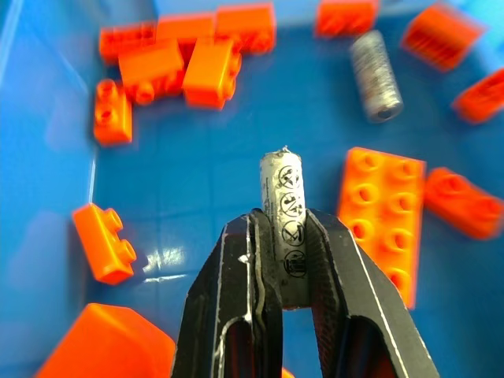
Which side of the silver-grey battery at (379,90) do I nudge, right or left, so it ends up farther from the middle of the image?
left
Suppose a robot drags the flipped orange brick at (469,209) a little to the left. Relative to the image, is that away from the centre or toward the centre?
toward the centre
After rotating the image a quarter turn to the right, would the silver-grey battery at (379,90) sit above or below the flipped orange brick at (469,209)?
above
